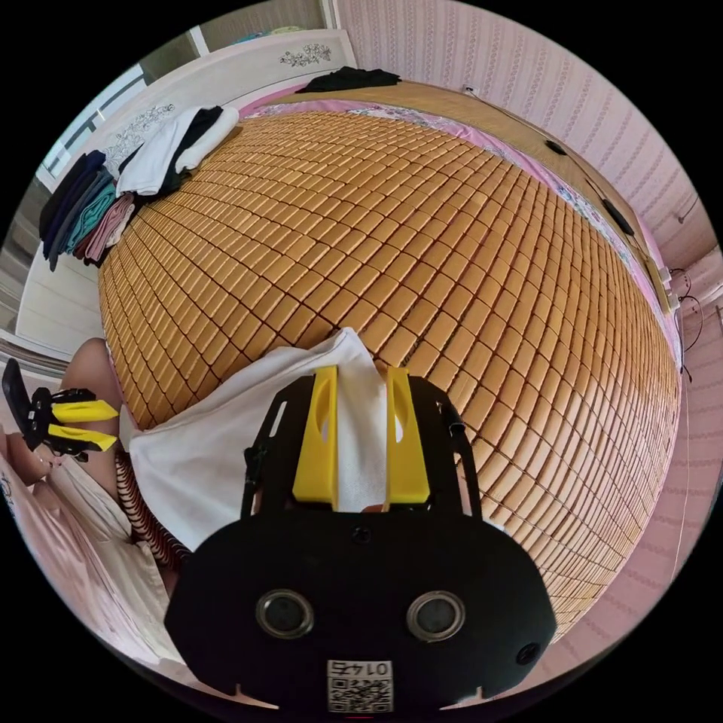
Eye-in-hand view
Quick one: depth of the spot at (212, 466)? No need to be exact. Its depth is about 7 inches.
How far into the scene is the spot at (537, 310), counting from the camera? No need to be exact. Somewhere near 8 inches.
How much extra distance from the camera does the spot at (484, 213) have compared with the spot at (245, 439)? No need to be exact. Approximately 2 inches.
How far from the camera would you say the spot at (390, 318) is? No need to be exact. Approximately 8 inches.
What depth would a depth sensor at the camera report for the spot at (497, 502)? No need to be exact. I'd estimate 6 inches.
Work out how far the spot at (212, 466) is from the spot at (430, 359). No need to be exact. Roughly 10 inches in a straight line.
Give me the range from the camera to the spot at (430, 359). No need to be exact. Around 8 inches.
